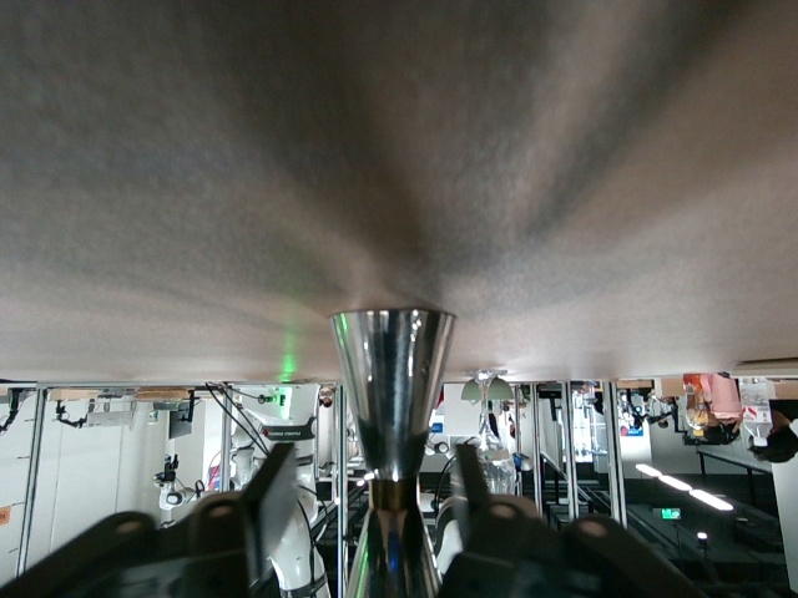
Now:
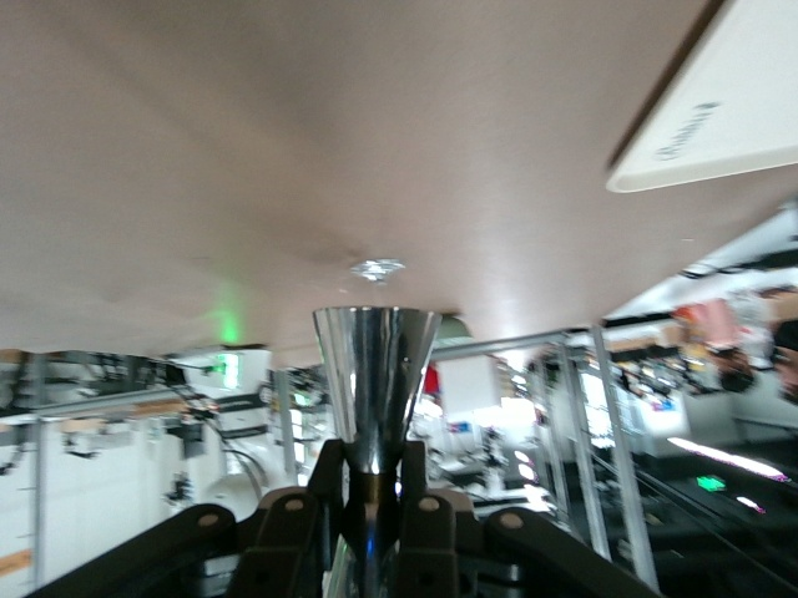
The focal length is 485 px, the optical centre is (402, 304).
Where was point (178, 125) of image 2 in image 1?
[467, 360]
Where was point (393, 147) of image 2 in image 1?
[595, 361]
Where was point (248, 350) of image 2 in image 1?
[305, 384]
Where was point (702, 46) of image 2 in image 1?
out of view
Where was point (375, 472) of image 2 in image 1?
moved
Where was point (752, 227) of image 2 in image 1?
out of view
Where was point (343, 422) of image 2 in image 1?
moved
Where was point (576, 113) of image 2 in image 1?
[744, 358]
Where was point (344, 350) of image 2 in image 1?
moved
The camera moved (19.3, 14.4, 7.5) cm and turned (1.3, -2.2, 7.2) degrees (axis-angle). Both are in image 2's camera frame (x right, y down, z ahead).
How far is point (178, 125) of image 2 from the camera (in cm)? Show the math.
Match in image 1: (467, 360)
Lens distortion: small
With the camera's turn undone = (467, 360) rotated by (-1.3, 2.2, -7.2) degrees = (493, 362)
Disparity in x = 493 - 178 = 315 px
Pixels from centre = 493 - 402 = 91 px
Depth = (focal length · move right - pixels from centre · move ahead) / disparity = (485 · 19.3 - 91 · 7.5) / 315 = (9360.5 - 682.5) / 315 = 8678 / 315 = 27.5 cm
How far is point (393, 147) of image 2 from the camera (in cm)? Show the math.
Match in image 1: (595, 361)
Lens distortion: small
With the camera's turn undone = (595, 361) rotated by (-1.3, 2.2, -7.2) degrees = (624, 347)
Disparity in x = 624 - 393 = 231 px
Pixels from centre = 624 - 402 = 222 px
Depth = (focal length · move right - pixels from centre · move ahead) / disparity = (485 · 19.3 - 222 · 7.5) / 231 = (9360.5 - 1665) / 231 = 7695.5 / 231 = 33.3 cm
